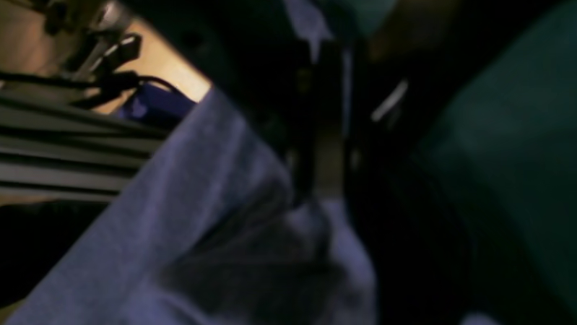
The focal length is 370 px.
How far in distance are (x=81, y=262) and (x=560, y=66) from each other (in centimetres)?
27.5

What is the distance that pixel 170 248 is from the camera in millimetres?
212

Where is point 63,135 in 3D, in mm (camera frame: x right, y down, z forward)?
(-186, -24, 352)

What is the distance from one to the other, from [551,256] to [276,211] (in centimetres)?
10.1

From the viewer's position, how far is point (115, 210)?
0.803ft

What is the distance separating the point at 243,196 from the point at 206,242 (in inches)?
1.16

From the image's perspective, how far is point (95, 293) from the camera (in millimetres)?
248

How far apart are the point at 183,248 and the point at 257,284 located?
0.219ft

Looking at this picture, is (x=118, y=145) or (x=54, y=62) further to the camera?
(x=54, y=62)

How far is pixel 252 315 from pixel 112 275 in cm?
12.3

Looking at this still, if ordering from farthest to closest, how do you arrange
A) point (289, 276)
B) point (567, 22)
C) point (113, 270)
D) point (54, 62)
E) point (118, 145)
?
point (54, 62), point (118, 145), point (113, 270), point (289, 276), point (567, 22)

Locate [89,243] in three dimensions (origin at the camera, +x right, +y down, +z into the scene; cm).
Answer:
(-11.9, 4.8, 25.8)

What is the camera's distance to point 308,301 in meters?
0.142

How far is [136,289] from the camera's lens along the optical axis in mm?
221

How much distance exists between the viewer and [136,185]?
9.23 inches

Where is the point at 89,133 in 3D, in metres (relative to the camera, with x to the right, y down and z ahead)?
(-0.172, -0.027, 0.362)

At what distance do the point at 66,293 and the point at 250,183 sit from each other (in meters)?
0.154

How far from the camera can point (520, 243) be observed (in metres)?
0.116

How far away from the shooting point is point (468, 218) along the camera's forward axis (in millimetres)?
126

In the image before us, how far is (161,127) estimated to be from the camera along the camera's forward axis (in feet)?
1.393

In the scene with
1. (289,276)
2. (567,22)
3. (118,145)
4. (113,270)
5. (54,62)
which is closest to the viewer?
(567,22)

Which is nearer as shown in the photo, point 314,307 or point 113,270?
point 314,307

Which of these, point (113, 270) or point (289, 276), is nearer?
point (289, 276)
